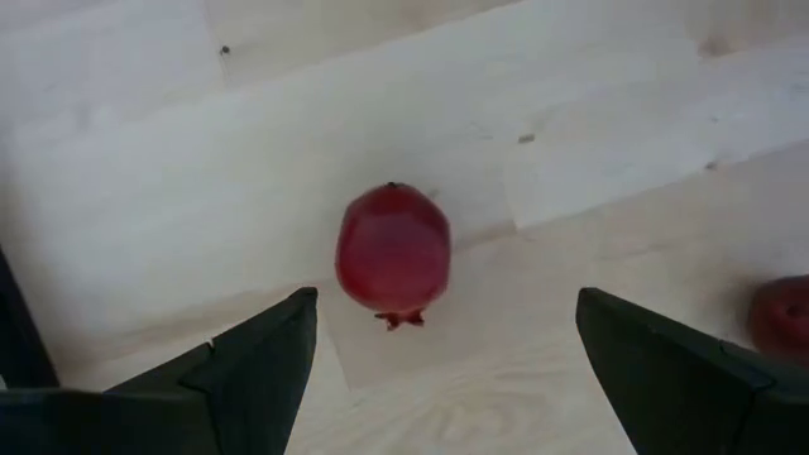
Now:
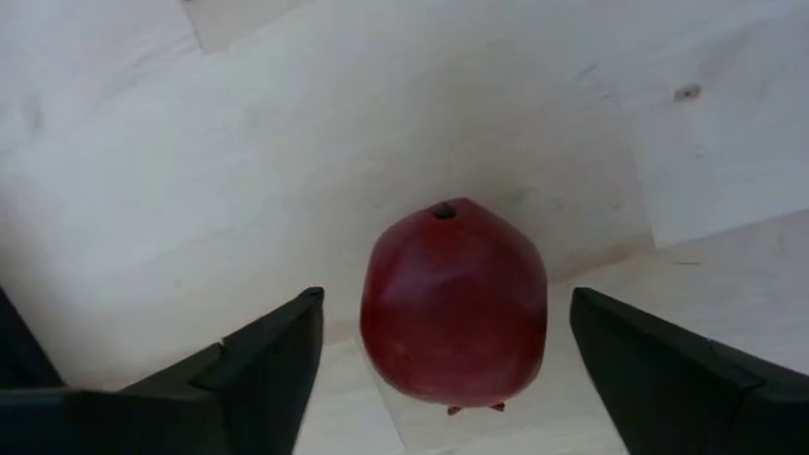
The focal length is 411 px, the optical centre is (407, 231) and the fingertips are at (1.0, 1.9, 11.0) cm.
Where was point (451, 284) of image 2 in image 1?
[397, 226]
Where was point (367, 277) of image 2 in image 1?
[342, 224]
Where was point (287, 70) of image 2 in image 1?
[284, 106]
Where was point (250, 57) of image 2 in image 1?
[260, 95]
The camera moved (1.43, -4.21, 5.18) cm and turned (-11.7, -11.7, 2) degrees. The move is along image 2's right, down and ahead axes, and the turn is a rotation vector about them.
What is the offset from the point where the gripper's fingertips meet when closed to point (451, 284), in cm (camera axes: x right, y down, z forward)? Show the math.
Match in image 1: (397, 226)
Lens distortion: small
Corrected for the turn = (397, 226) rotated by (11.7, 11.7, -2) degrees = (481, 138)
Parallax in y = 138 − 284 = -146 px
Pixels from centre = 138 − 231 = -93 px
Depth = (focal length × move down − pixels from centre × move ahead) ÷ parallax = (411 × (-4.21) − (-93) × 5.18) ÷ (-146) = (-1730.31 − (-481.74)) ÷ (-146) = -1248.57 ÷ (-146) = 8.6 cm
Right of the camera = (x − centre x) × depth ÷ focal length = (451 − 407) × 8.6 ÷ 411 = 0.9 cm
Down from the camera = (y − centre y) × depth ÷ focal length = (284 − 231) × 8.6 ÷ 411 = 1.1 cm
From the fingertips = (right, down, depth) − fingertips = (0.9, 1.1, 8.6) − (1.0, 1.9, 11.0) = (-0.1, -0.8, -2.4) cm
Would the fingertips close on that exact spot? maybe
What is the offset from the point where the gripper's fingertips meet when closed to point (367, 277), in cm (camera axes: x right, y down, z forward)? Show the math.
Match in image 1: (342, 224)
Lens distortion: small
Corrected for the turn = (342, 224) rotated by (11.7, 11.7, -2) degrees = (425, 140)
Parallax in y = 140 − 277 = -137 px
Pixels from centre = 140 − 231 = -91 px
Depth = (focal length × move down − pixels from centre × move ahead) ÷ parallax = (411 × (-4.21) − (-91) × 5.18) ÷ (-137) = (-1730.31 − (-471.38)) ÷ (-137) = -1258.93 ÷ (-137) = 9.2 cm
Right of the camera = (x − centre x) × depth ÷ focal length = (367 − 407) × 9.2 ÷ 411 = -0.9 cm
Down from the camera = (y − centre y) × depth ÷ focal length = (277 − 231) × 9.2 ÷ 411 = 1.0 cm
From the fingertips = (right, down, depth) − fingertips = (-0.9, 1.0, 9.2) − (1.0, 1.9, 11.0) = (-1.9, -0.9, -1.8) cm
Would the fingertips close on that exact spot? maybe
